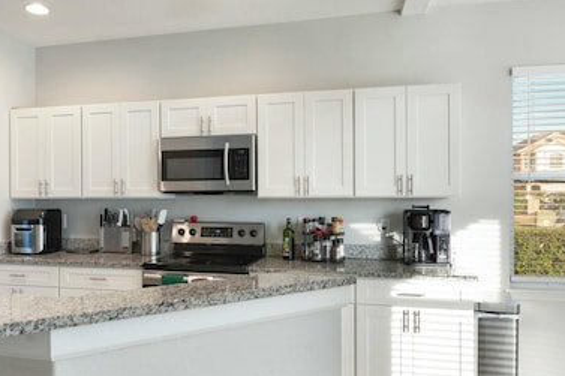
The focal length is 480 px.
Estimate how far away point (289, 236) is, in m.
3.648
